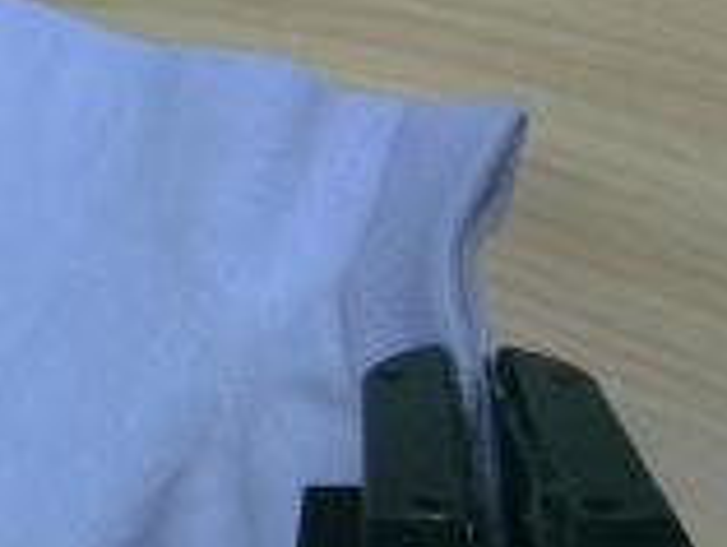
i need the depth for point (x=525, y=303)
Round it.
18 centimetres or so.
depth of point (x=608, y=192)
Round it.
19 centimetres or so.
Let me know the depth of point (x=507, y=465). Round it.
9 centimetres, roughly.
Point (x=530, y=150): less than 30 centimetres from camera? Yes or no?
yes
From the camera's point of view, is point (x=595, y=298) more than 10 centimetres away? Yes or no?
yes
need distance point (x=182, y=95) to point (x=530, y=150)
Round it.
It comes to 7 centimetres.
